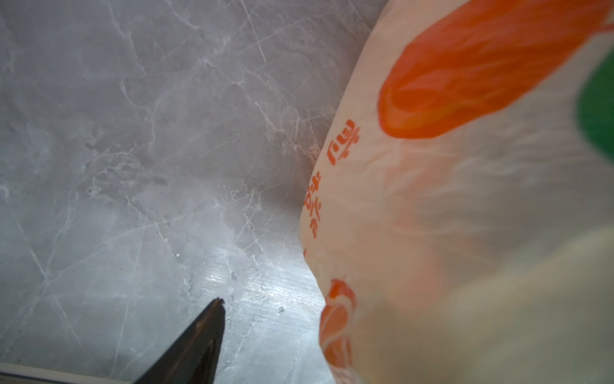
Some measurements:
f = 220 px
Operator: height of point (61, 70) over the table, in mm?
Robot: 0
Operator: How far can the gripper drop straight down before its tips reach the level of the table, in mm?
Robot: 110
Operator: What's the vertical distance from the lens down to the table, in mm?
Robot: 205
